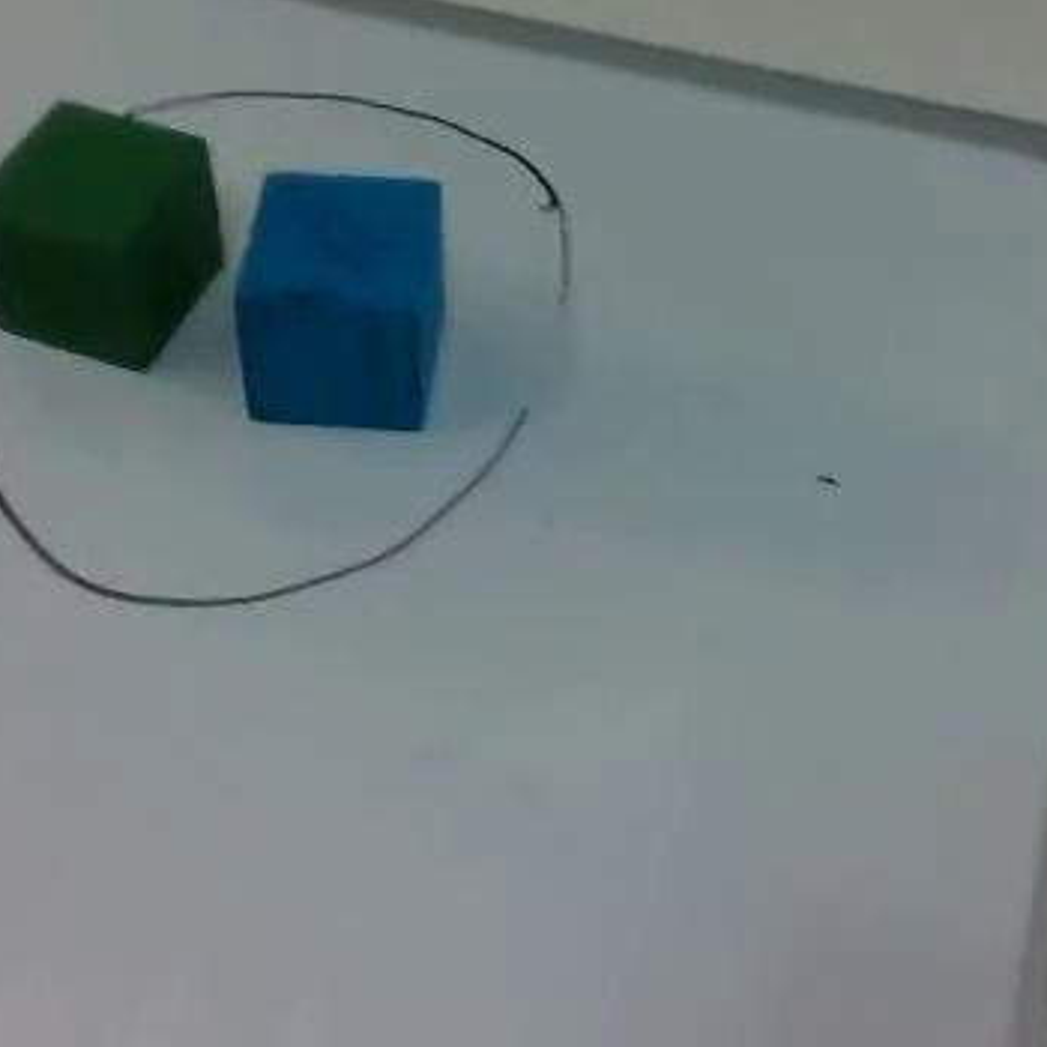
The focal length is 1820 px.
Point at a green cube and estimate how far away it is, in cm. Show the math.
Position in the image: (97, 222)
Endpoints: (60, 348), (128, 119)
Size in the image = sqrt((128 - 60)^2 + (348 - 119)^2) = 239 px
Physical size: about 6.7 cm
Depth = focal length * physical size / size in the image = 1820 * 6.7 / 239 = 51.0 cm
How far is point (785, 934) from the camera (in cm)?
39.9
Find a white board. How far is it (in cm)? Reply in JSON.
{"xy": [674, 755], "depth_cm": 43.0}
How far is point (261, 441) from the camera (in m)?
0.497
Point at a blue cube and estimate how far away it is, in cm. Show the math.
Position in the image: (342, 270)
Endpoints: (334, 426), (346, 175)
Size in the image = sqrt((346 - 334)^2 + (426 - 175)^2) = 251 px
Physical size: about 6.8 cm
Depth = focal length * physical size / size in the image = 1820 * 6.8 / 251 = 49.3 cm
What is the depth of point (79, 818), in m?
0.419
